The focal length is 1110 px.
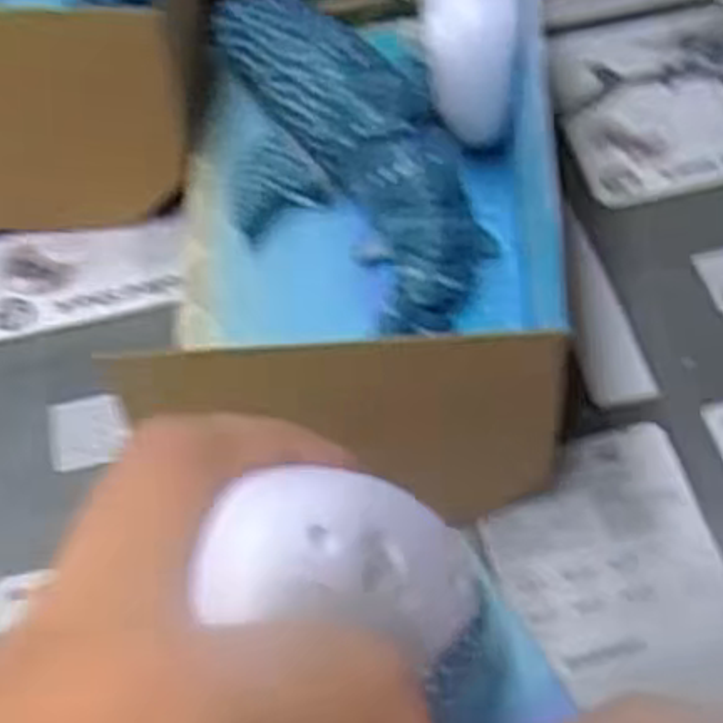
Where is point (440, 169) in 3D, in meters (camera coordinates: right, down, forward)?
(0.035, -0.083, 0.481)

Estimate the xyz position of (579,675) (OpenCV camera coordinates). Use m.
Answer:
(0.083, 0.119, 0.414)

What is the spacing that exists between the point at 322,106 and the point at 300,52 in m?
0.03

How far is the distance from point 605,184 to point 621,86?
77 mm

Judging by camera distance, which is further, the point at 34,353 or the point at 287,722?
the point at 34,353

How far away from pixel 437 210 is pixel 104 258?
18.7cm

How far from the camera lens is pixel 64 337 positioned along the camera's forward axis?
547 mm

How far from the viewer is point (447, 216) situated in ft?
1.54

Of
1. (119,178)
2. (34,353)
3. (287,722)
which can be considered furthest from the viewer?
(119,178)

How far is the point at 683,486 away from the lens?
464 mm

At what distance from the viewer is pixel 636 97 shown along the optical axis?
1.987 feet

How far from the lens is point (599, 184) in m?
0.57

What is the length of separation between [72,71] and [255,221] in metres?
0.20

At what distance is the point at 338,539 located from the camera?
0.651 feet

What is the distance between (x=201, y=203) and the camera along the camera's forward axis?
53.4 centimetres

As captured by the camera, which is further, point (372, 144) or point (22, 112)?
point (22, 112)

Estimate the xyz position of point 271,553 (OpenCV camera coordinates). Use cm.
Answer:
(-1.6, 3.4, 19.6)

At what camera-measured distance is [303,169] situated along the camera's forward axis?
0.52m

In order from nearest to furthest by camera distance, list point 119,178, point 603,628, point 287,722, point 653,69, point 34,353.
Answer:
point 287,722, point 603,628, point 34,353, point 653,69, point 119,178

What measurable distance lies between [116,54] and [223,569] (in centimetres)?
52.9

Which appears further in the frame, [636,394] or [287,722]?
[636,394]

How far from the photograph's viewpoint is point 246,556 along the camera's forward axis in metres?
0.20

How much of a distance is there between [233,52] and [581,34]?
21.8 cm
